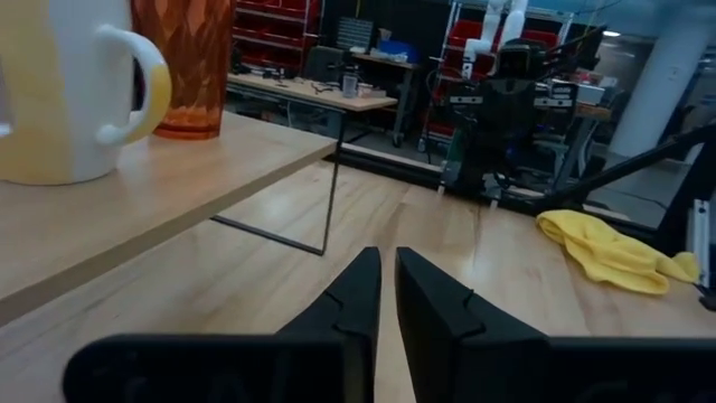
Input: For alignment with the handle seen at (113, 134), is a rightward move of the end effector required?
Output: no
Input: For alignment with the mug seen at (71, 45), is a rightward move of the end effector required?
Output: no
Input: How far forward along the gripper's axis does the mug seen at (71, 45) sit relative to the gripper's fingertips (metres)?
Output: approximately 0.088 m
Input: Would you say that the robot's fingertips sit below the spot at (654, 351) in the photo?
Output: no
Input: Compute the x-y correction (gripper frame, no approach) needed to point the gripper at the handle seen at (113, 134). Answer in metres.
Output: 0.148 m left / 0.024 m up
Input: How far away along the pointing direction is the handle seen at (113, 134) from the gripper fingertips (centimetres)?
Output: approximately 10.5 cm
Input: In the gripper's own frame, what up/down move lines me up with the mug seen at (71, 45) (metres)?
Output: 0.069 m up
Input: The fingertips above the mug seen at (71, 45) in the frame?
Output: no
